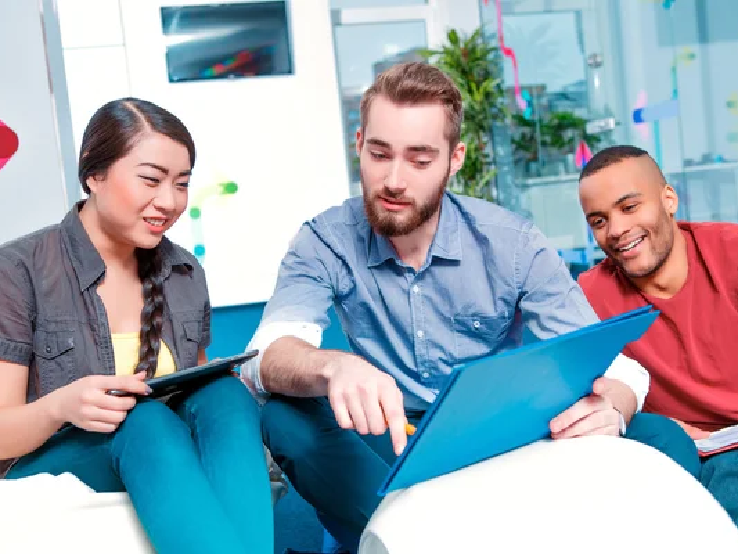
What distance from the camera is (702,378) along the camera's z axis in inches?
72.4

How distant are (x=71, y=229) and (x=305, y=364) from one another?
0.63 metres

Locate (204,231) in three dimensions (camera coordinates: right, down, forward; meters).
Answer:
(-1.02, -0.28, 5.12)

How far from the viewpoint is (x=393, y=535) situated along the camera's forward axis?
1.00 meters

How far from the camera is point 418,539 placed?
0.99 meters

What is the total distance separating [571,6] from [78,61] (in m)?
2.87

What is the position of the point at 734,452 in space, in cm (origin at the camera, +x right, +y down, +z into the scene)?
(73, 35, 166)

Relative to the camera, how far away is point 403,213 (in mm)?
1729

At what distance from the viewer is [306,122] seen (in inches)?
206

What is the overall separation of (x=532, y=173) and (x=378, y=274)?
12.8ft

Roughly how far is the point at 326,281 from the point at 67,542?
74 centimetres

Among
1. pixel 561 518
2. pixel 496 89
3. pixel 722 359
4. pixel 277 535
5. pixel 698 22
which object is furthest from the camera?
pixel 496 89

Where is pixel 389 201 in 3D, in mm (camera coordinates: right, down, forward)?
(43, -157, 1731)

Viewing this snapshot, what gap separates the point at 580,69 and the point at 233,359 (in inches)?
149

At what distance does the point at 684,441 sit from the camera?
156 centimetres

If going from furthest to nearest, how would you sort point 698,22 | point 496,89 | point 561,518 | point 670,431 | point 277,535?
1. point 496,89
2. point 698,22
3. point 277,535
4. point 670,431
5. point 561,518

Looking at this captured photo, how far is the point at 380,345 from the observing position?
1.84m

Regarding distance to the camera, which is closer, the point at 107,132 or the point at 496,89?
the point at 107,132

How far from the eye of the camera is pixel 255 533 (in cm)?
125

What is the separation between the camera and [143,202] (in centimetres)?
168

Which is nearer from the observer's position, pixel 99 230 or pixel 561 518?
pixel 561 518

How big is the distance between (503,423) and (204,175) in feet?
14.0
